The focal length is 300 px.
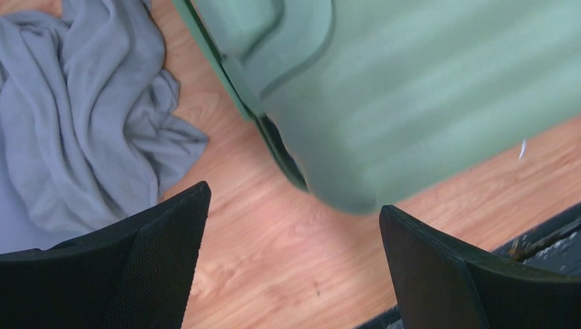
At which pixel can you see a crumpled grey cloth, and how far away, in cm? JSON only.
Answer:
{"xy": [82, 123], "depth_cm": 31.2}

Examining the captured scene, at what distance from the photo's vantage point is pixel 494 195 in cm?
40.1

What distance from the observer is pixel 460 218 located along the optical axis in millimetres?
405

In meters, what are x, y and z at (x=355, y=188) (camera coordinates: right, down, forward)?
(0.032, 0.011, 0.156)

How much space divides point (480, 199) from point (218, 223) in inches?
14.13

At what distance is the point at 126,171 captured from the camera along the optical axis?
1.108 feet

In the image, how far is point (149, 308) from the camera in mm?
90

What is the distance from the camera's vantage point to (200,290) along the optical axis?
0.412 m

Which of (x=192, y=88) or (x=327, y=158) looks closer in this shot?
(x=327, y=158)

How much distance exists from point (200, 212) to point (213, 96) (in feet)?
0.907

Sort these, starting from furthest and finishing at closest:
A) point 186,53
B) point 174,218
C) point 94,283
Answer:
point 186,53 > point 174,218 > point 94,283

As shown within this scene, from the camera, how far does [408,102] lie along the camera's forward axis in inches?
5.63

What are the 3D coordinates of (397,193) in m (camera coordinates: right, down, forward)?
(0.052, 0.013, 0.152)

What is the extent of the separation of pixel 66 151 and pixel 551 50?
414 mm

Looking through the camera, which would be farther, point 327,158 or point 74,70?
point 74,70

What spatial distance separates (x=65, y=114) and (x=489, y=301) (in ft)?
1.292

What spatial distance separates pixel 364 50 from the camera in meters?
0.138

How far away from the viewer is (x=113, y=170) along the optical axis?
331 mm
